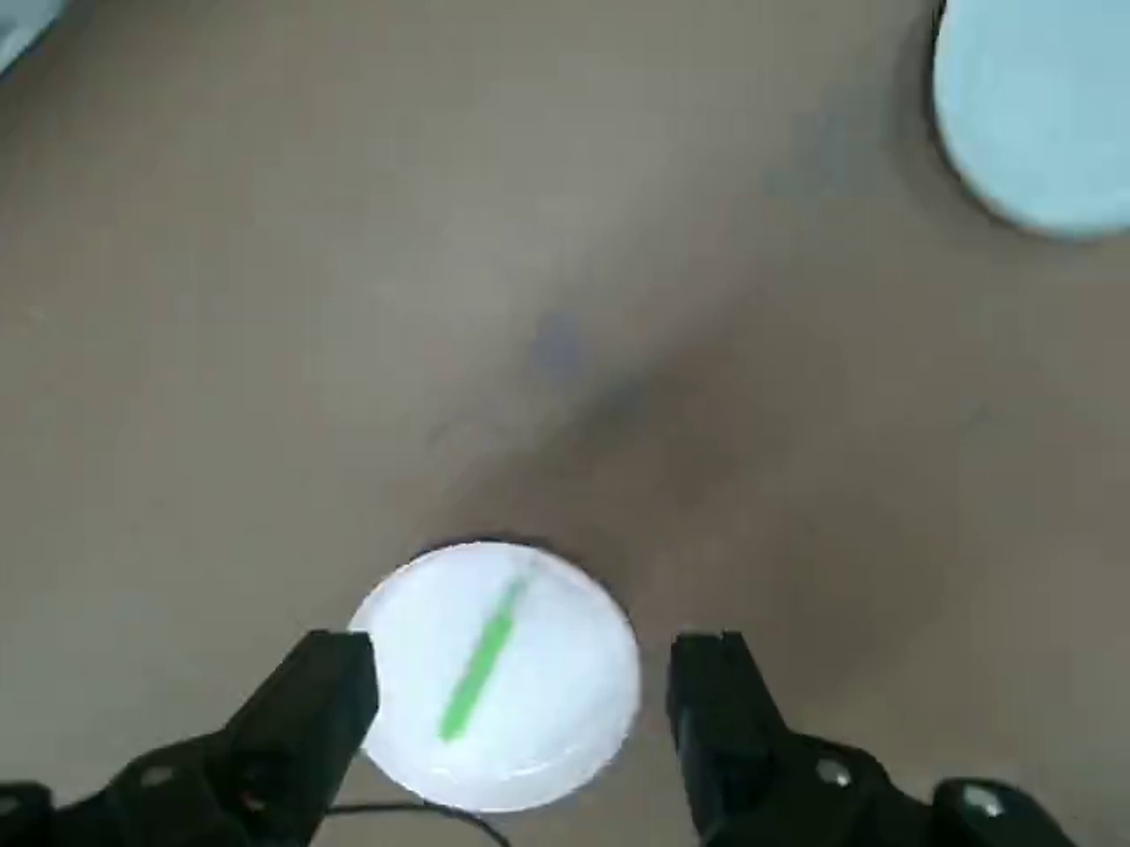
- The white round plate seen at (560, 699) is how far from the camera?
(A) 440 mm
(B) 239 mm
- A
